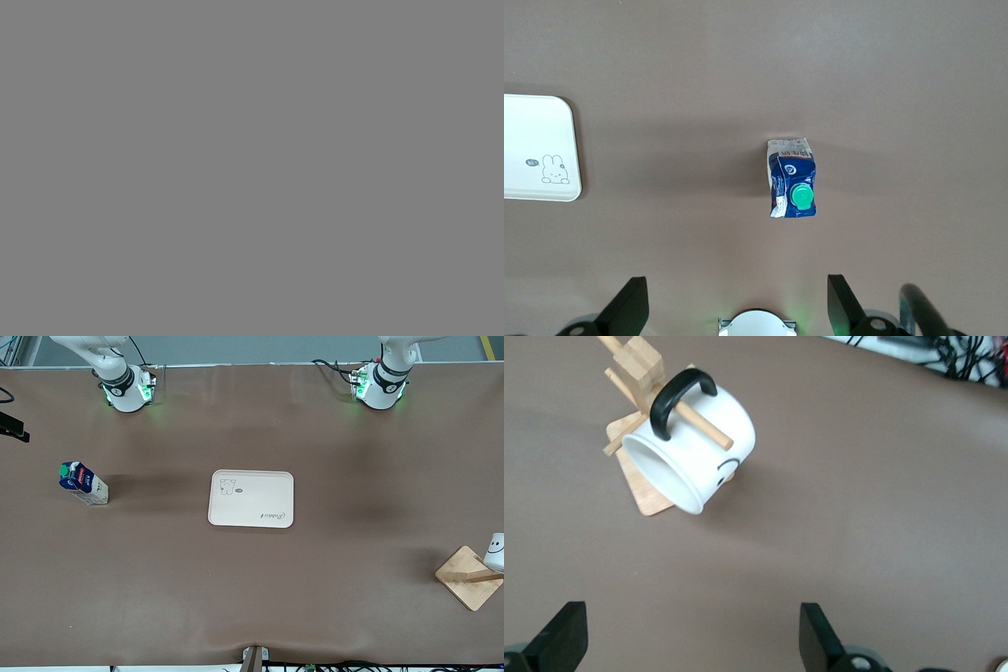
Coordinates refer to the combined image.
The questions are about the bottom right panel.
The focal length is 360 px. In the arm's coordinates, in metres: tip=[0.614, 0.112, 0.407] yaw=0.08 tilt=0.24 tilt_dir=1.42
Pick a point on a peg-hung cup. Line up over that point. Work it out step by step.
Peg-hung cup: pixel (690, 451)
Where the gripper would land: (696, 561)
Offset right in the image ≈ -0.002 m
Offset up in the image ≈ 0.107 m
Image right, in the arm's axes = (cos(yaw), sin(yaw)) = (cos(0.08), sin(0.08)) = (0.997, 0.080)
Image up, in the arm's axes = (-sin(yaw), cos(yaw)) = (-0.080, 0.997)
Move = offset right · image right + offset up · image up = -0.002 · (0.997, 0.080) + 0.107 · (-0.080, 0.997) = (-0.011, 0.107) m
Target = tip + move = (0.614, 0.112) + (-0.011, 0.107) = (0.603, 0.219) m
Length of the move = √((-0.011)² + 0.107²) = 0.108 m
Already lined up (within 0.02 m)? 0.108 ≥ 0.02, so no
